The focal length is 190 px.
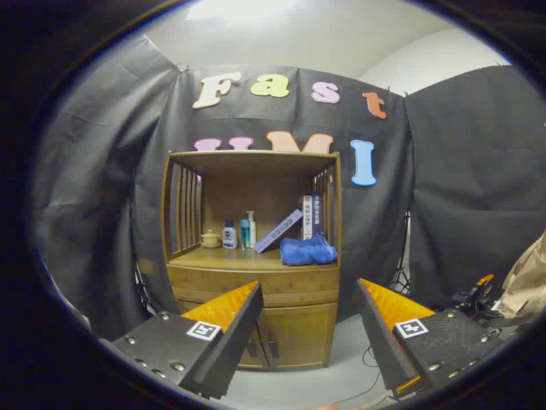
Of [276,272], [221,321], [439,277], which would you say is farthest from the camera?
[439,277]

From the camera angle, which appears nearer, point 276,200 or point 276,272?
point 276,272

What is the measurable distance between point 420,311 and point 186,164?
29.96 inches

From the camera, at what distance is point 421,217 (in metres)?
0.899

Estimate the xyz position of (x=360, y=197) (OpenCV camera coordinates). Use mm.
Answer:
(479, -49, 950)

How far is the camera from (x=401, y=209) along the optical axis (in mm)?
972

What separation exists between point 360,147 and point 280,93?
59.3cm

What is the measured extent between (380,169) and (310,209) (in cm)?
60.3

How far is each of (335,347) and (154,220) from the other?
1275mm

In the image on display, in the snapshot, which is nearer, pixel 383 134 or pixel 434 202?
pixel 434 202

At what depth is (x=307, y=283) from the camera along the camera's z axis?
49.8 cm

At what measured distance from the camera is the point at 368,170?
948 millimetres

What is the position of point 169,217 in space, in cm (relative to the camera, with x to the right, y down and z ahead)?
(-35.3, 4.2, 55.9)

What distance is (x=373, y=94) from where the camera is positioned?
0.956 m

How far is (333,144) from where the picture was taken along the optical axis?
0.920 meters

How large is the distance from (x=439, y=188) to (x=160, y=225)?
159.0 cm

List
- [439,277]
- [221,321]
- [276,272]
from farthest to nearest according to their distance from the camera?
[439,277]
[276,272]
[221,321]

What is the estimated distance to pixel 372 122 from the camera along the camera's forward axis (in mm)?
947

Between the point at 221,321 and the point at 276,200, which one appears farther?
the point at 276,200

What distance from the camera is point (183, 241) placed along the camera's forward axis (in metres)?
0.667

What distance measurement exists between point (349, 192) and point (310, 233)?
0.416 metres

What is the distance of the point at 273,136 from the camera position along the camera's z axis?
0.884 meters

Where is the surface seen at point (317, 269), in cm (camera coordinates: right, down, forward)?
(12.2, 21.4, 50.1)
